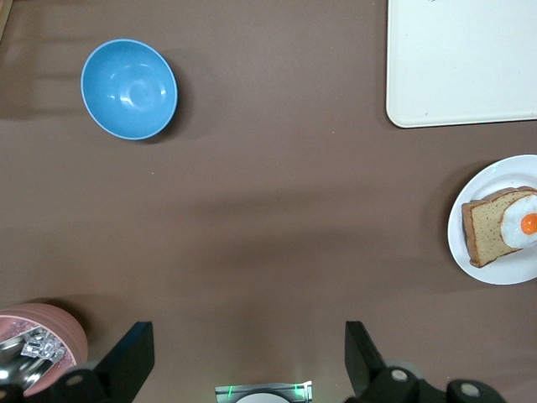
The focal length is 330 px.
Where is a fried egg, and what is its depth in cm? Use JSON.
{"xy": [518, 220], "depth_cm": 53.0}
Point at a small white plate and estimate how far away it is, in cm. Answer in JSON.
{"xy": [515, 268], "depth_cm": 56.4}
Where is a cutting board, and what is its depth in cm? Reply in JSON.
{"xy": [461, 59], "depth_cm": 49.1}
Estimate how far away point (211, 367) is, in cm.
63.3
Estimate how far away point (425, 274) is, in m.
0.584
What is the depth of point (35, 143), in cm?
52.3
